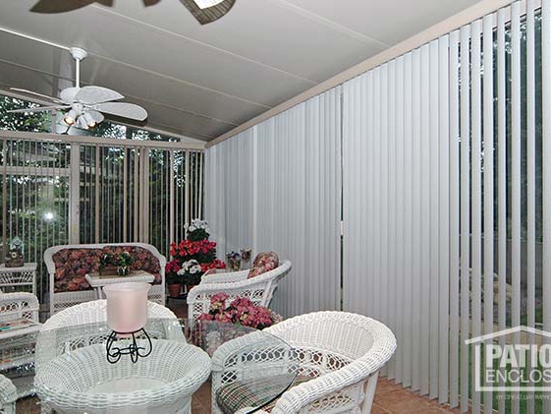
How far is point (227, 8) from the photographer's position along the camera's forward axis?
8.79 feet

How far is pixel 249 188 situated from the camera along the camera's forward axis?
519cm

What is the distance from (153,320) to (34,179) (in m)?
4.29

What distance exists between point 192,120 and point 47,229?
257cm

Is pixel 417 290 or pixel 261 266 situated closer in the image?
pixel 417 290

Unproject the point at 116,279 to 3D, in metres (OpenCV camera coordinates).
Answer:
(-1.74, 0.79, 4.36)

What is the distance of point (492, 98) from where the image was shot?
241 cm

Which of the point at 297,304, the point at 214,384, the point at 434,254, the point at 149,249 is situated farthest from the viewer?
the point at 149,249

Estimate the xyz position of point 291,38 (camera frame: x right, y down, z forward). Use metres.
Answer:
(0.11, -1.23, 3.02)

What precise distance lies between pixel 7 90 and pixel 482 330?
6169 mm

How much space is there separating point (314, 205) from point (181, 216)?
319cm

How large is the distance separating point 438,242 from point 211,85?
264cm

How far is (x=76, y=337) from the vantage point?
197 centimetres

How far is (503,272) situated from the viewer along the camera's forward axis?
2333 mm

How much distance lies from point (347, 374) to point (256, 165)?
3813mm

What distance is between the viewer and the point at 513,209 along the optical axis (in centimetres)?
229

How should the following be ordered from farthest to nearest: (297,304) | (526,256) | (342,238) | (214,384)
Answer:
(297,304) → (342,238) → (526,256) → (214,384)

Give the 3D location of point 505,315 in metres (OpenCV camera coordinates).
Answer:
(1.25, 0.59, 2.35)

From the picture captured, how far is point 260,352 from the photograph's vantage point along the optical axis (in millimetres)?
1825

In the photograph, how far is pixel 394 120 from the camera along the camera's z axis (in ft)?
9.87

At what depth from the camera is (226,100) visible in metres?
4.53

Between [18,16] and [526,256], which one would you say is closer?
[526,256]

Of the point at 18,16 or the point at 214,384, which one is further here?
the point at 18,16
